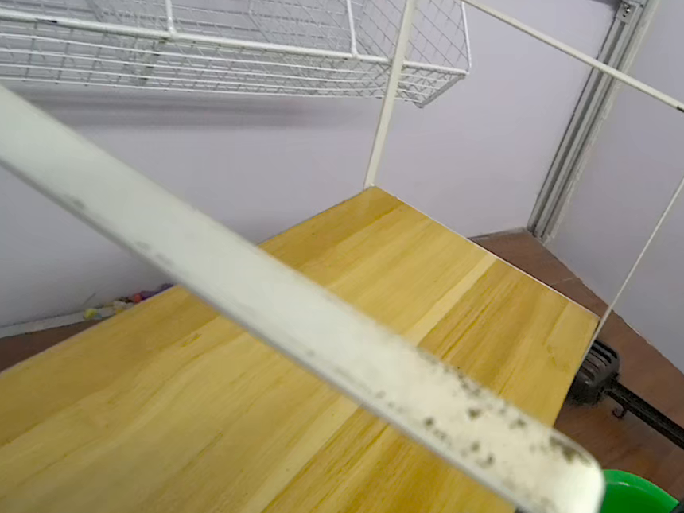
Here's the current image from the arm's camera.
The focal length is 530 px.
1. Nearer to camera: pixel 438,398, or pixel 569,112?
1. pixel 569,112
2. pixel 438,398
2.
2. Under 9 in from the camera, pixel 386,200?
1. No
2. Yes
1.
3. Give the depth of pixel 197,235 relative to the camera.
1. 5 in
2. 2 in
3. 4 in
3.
